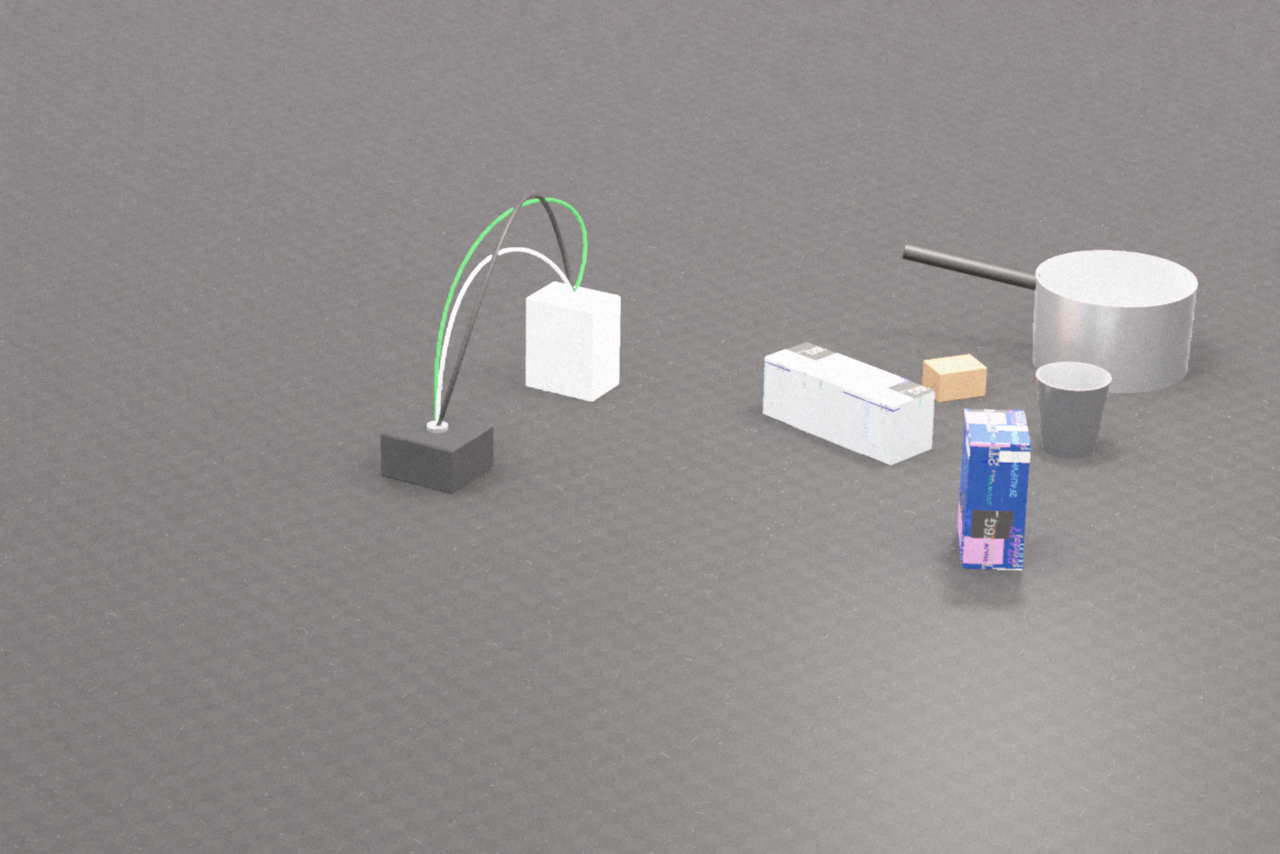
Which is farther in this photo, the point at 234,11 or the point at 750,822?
the point at 234,11

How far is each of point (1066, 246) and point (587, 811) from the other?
1704 mm

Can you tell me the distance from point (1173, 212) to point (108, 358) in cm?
154.7

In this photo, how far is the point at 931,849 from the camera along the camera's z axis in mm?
3088

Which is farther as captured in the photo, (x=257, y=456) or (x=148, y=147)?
(x=148, y=147)

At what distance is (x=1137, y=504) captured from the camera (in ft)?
12.50

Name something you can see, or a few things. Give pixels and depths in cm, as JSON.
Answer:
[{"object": "box", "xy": [993, 489], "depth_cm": 360.6}, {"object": "cup", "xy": [1071, 407], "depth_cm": 389.0}]

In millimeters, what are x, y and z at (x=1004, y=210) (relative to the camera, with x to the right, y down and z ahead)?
(517, -307, 4734)

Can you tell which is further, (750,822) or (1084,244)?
(1084,244)

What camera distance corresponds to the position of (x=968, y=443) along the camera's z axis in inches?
141.96

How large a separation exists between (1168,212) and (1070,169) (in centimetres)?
21.8

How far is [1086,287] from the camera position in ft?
13.99

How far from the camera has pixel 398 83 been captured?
5239mm

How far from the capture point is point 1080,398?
3.88 m

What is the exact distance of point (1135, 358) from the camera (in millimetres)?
4097

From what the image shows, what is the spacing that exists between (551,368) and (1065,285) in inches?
26.84

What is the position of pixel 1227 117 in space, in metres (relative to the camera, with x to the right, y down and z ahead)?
(0.906, -0.477, 5.150)

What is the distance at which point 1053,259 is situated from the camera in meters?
4.22
